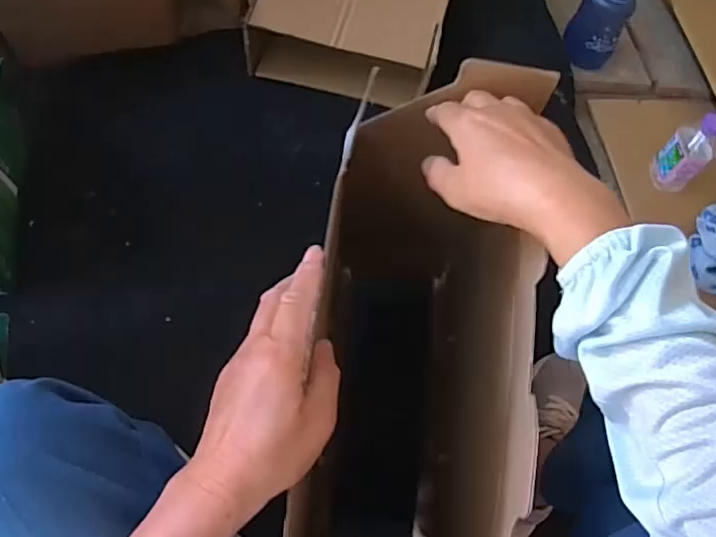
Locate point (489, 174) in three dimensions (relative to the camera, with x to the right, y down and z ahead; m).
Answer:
(0.070, -0.052, 0.328)

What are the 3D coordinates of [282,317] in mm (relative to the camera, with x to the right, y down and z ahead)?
(-41, 27, 340)

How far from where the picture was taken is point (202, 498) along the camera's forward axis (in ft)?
0.968

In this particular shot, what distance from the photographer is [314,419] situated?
321 mm

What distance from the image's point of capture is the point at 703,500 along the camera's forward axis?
237 mm

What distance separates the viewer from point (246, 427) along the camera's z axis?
1.023ft

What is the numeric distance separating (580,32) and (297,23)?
427 mm

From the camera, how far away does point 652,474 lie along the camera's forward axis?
0.892 feet

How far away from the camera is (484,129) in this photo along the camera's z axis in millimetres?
345

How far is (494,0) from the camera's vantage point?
0.923 m

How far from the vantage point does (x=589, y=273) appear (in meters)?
0.285

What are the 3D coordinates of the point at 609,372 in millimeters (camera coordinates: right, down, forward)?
(125, 49, 287)

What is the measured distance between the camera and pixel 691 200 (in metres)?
0.857
